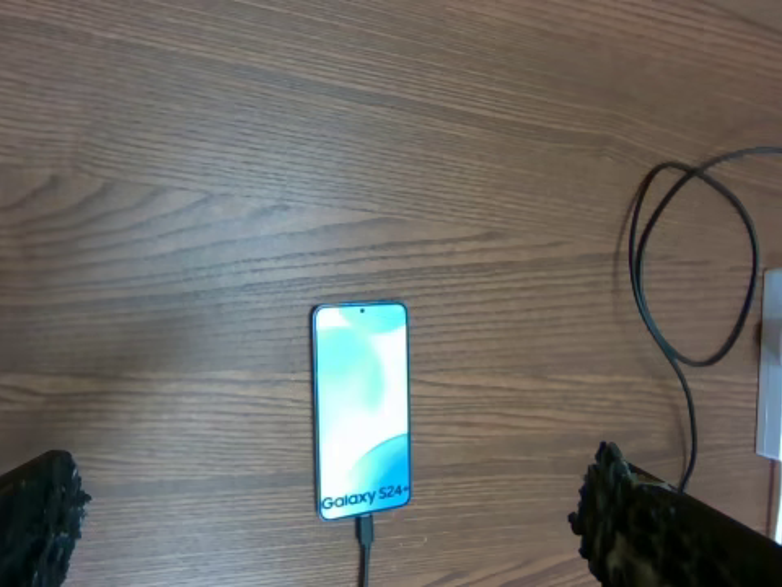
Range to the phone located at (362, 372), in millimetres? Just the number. 392
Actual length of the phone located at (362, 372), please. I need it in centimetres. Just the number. 15.7
